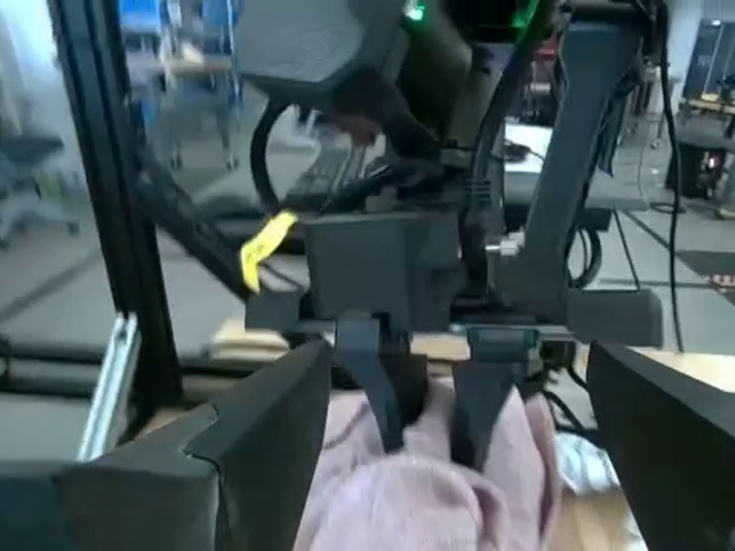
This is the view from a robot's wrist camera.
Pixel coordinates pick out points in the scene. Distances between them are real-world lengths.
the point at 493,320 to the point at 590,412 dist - 13.2 inches
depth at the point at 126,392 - 18.1 inches
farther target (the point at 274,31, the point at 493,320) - the point at 493,320
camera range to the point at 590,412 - 18.3 inches
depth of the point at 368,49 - 5.8 inches
